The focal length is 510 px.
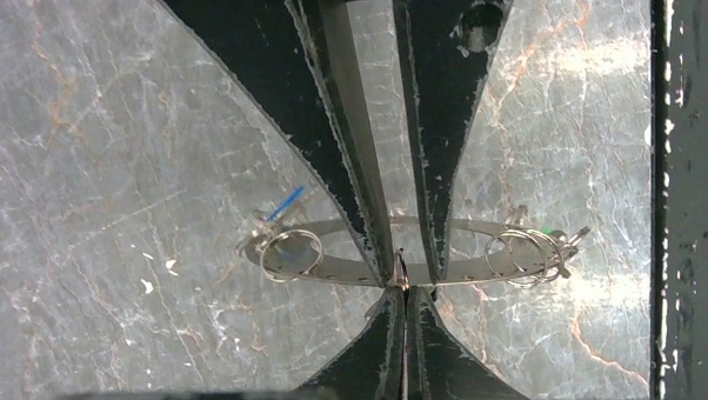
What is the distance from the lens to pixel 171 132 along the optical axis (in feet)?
1.211

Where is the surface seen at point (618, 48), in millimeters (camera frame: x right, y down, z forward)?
(164, -94, 303)

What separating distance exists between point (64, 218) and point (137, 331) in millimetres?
97

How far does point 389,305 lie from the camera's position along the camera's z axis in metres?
0.121

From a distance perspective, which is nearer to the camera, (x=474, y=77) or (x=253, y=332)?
(x=474, y=77)

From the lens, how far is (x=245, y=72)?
9.0 cm

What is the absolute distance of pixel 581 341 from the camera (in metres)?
0.321

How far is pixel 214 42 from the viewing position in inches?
3.35

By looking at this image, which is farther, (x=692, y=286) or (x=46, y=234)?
(x=46, y=234)

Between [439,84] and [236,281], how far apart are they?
30.3 cm

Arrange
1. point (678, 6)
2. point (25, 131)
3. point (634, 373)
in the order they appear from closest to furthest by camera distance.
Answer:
point (678, 6)
point (634, 373)
point (25, 131)

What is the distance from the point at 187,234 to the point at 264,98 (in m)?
0.299

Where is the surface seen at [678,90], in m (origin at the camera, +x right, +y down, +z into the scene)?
(0.201, -0.069, 0.297)

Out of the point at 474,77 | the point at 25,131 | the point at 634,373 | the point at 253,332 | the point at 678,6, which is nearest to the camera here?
the point at 474,77

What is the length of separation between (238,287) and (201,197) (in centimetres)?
6.8

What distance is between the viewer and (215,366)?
37.7cm

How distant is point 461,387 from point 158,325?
0.353 meters

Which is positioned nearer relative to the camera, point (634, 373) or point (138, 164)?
point (634, 373)

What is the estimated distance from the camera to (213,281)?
0.372 metres

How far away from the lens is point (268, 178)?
357 millimetres

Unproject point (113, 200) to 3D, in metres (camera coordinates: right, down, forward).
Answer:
(-0.169, 0.001, 0.382)

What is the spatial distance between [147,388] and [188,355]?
0.044 meters

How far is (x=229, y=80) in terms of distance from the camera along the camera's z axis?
357mm
